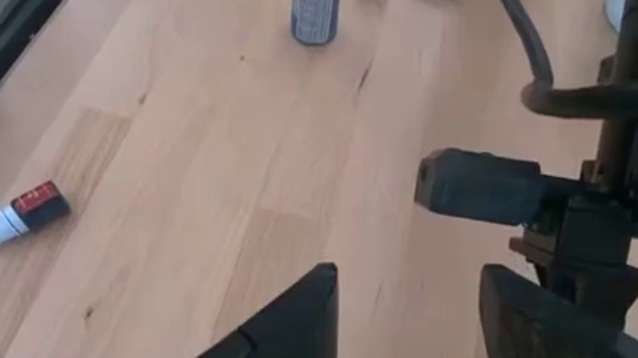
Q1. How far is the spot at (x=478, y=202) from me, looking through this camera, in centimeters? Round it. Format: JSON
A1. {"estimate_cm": 17}

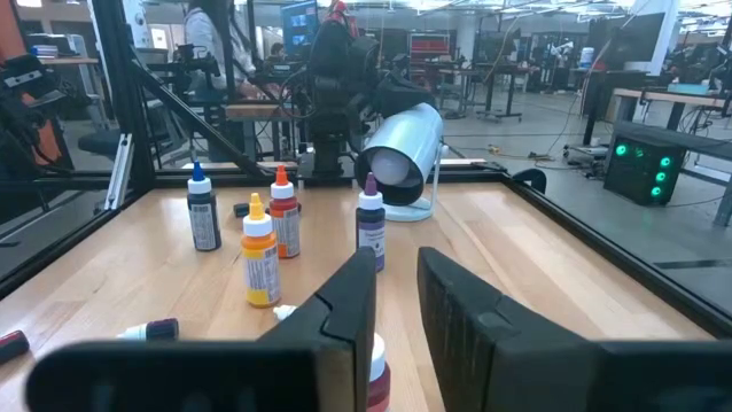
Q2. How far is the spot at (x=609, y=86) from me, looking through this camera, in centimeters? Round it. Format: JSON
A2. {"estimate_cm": 349}

